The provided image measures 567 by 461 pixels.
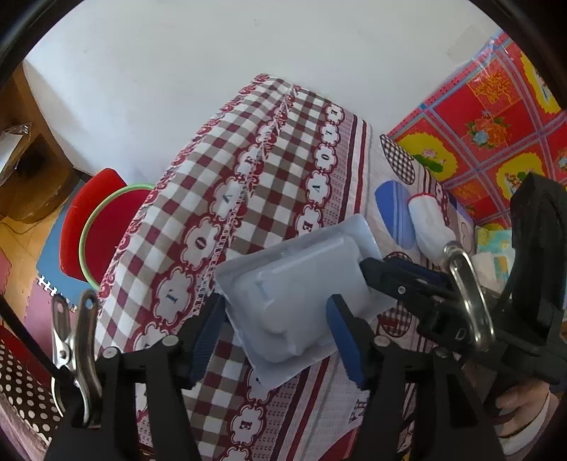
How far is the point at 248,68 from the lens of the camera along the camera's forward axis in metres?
0.220

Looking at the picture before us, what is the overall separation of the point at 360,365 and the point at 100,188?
0.579 meters

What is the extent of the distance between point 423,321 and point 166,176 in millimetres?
192

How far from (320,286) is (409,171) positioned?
0.741 feet

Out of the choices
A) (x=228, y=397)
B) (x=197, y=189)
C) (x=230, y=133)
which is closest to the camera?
(x=228, y=397)

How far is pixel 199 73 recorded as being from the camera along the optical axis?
0.776 ft

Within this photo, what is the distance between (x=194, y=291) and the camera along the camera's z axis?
5.02 inches

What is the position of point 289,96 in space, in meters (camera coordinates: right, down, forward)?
(0.017, -0.168, 0.210)

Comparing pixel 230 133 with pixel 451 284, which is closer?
pixel 451 284

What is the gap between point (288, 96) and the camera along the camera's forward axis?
8.21 inches

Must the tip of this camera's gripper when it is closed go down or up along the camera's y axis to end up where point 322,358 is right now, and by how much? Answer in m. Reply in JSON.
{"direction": "down", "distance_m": 0.041}

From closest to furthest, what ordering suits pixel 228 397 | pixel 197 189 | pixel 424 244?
pixel 228 397, pixel 197 189, pixel 424 244

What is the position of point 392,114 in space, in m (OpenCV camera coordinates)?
(0.155, -0.168, 0.219)

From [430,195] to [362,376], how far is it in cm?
24.0

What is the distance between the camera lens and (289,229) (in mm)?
161

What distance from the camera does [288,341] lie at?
11.5 centimetres

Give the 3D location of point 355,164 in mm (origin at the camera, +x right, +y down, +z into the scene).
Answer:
(86, -82, 207)

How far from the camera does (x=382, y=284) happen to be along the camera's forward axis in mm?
128

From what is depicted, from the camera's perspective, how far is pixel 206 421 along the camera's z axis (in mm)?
103

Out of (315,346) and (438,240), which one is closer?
(315,346)

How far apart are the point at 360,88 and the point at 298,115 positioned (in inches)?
3.80

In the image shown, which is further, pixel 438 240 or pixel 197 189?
pixel 438 240

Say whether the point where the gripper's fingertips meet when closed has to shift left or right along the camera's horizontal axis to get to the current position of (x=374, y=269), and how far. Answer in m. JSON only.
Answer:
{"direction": "right", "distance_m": 0.067}

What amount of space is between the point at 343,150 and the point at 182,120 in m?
0.307

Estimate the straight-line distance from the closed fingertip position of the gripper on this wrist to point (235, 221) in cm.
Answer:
6.0

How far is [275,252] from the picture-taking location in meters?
0.129

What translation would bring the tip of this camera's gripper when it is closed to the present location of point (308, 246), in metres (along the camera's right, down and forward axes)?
(0.022, -0.032, 0.007)
